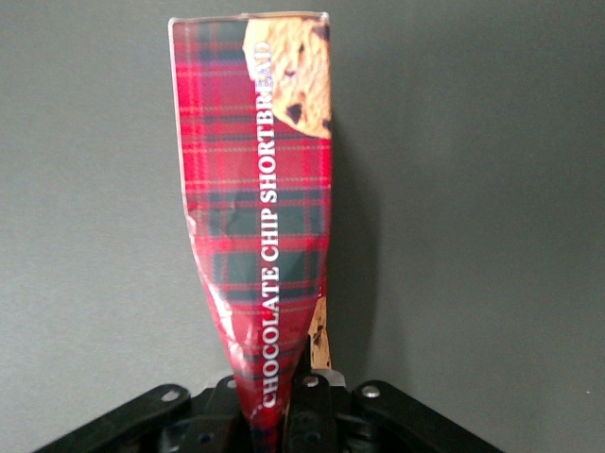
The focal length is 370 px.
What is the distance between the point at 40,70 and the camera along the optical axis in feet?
0.576

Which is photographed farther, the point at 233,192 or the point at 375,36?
the point at 375,36

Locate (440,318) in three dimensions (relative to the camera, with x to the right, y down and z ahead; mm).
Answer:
(70, 45, 190)

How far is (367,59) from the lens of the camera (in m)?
0.175

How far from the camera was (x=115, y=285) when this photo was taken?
7.40 inches

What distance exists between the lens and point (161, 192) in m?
0.183

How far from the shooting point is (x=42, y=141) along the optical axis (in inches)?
7.06

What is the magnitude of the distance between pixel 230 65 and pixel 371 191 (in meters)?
0.112

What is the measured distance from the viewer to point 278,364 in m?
0.094

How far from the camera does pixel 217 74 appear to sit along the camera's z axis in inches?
3.26

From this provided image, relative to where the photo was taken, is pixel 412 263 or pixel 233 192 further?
pixel 412 263

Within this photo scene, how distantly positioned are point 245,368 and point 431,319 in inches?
4.96

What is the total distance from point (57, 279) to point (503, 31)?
0.832 ft

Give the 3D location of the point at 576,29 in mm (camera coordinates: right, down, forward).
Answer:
(129, -96, 175)

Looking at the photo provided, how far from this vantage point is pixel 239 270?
0.089 meters

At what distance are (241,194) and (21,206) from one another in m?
0.160

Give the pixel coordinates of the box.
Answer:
(260,236)

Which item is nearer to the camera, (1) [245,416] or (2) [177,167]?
(1) [245,416]
